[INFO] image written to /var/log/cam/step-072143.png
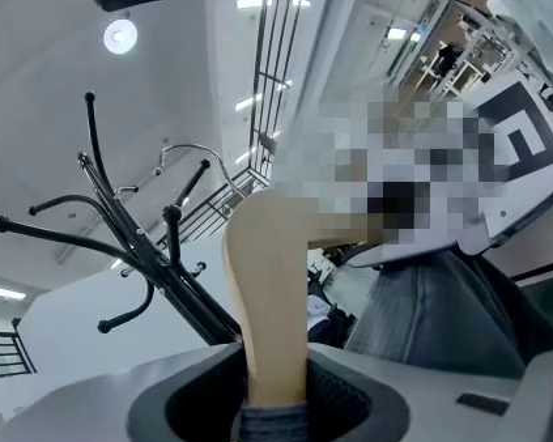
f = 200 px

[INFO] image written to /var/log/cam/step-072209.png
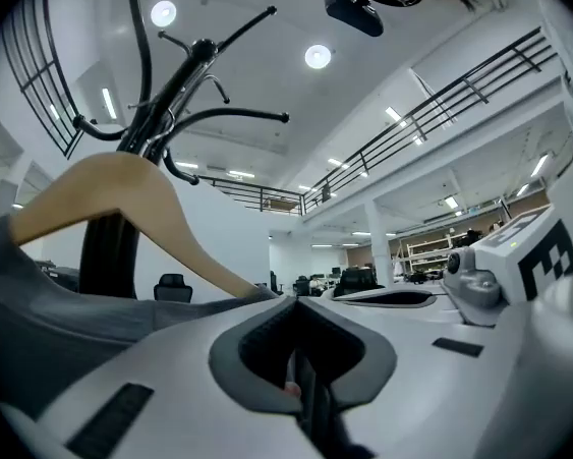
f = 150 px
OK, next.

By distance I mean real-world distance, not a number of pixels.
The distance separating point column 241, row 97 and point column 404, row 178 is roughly 4.58 m.
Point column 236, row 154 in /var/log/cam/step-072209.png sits 5.44 m from the camera.
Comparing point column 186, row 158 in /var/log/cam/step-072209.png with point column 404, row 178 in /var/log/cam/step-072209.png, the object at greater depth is point column 186, row 158 in /var/log/cam/step-072209.png.
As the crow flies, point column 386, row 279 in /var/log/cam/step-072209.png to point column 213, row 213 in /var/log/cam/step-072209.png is 3.16 m.
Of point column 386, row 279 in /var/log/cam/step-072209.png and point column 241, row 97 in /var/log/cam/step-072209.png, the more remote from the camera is point column 241, row 97 in /var/log/cam/step-072209.png.
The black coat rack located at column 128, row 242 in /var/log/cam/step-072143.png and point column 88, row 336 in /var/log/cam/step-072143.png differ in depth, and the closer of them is the black coat rack located at column 128, row 242 in /var/log/cam/step-072143.png.
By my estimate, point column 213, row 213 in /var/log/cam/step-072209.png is 2.30 m from the camera.
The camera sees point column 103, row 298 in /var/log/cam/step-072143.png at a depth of 1.91 m.
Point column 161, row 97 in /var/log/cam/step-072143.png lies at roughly 3.66 m from the camera.
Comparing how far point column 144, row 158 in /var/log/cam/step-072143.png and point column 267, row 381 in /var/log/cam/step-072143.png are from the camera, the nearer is point column 267, row 381 in /var/log/cam/step-072143.png.
